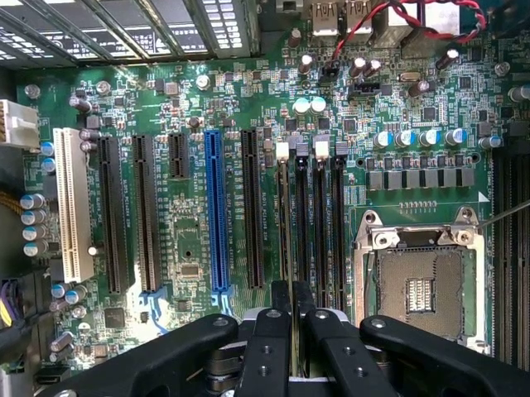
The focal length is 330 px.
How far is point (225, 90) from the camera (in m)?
0.189
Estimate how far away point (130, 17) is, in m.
0.189
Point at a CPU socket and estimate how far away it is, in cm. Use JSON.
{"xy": [418, 289], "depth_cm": 19.0}
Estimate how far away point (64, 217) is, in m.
0.179
